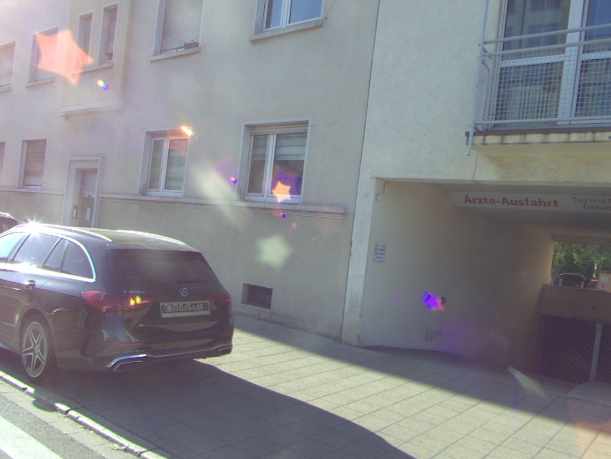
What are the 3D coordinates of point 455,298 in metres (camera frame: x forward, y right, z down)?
(10.80, 3.23, 1.42)

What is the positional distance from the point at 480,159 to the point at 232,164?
4989 mm

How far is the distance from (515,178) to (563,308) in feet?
36.1

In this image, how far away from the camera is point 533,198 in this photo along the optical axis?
915cm

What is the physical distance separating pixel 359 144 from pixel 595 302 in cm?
1125

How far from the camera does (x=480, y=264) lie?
1175 cm

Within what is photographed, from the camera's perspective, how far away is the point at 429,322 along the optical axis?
9.87 m

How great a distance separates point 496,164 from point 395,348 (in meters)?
3.53

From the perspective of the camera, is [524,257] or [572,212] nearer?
[572,212]

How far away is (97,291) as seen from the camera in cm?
461

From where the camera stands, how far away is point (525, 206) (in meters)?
9.45

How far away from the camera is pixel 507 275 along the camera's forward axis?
43.8 feet

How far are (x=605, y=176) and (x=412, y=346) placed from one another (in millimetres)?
4567

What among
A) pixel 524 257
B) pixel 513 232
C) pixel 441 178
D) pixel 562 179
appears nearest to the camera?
pixel 562 179

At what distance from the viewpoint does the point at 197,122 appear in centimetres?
1100

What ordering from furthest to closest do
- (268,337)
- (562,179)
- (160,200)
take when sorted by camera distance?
(160,200)
(268,337)
(562,179)

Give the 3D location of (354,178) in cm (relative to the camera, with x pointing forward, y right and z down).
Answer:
(834, 81, -80)

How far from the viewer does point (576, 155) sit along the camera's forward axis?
6.32 metres

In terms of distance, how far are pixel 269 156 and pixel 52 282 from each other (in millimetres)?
5417

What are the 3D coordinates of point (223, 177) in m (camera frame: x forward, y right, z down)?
(10.33, -1.60, -0.98)

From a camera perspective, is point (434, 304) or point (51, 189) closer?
point (434, 304)

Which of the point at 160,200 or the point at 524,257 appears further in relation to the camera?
the point at 524,257

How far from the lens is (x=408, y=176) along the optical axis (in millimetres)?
7711
